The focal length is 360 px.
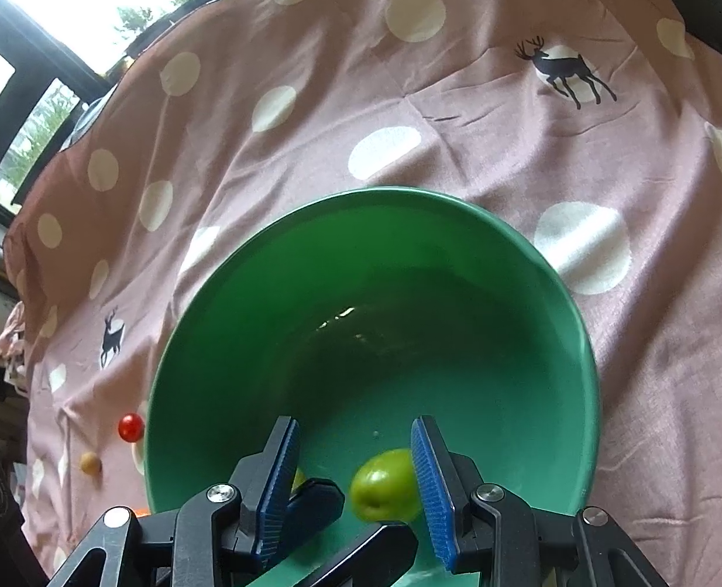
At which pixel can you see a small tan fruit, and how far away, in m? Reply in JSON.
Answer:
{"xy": [89, 463], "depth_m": 0.282}

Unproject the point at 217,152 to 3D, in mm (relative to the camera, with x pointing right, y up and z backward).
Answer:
(-174, 177, -396)

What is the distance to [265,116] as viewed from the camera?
1.247 feet

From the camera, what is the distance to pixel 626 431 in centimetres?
13.2

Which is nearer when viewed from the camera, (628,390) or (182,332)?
(628,390)

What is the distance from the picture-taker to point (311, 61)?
1.195ft

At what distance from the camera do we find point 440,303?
19.3 centimetres

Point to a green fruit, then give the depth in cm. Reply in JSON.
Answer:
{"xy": [382, 485], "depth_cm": 13.9}

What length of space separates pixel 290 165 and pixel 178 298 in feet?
0.559

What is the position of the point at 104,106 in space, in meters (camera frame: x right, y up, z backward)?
(-0.404, 0.315, -0.412)

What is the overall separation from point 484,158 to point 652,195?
0.130m

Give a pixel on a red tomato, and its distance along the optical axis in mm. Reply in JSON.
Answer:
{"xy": [131, 428], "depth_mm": 270}

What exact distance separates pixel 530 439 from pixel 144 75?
619 mm

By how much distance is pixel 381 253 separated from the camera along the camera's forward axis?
19.3cm

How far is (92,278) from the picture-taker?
0.503 meters

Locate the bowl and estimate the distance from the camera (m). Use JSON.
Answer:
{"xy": [537, 353], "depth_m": 0.139}

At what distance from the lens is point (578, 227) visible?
0.195m

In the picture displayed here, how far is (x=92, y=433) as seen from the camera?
0.308 m

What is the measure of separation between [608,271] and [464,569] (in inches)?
7.24

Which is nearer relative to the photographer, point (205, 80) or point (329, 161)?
point (329, 161)

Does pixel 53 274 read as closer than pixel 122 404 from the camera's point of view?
No
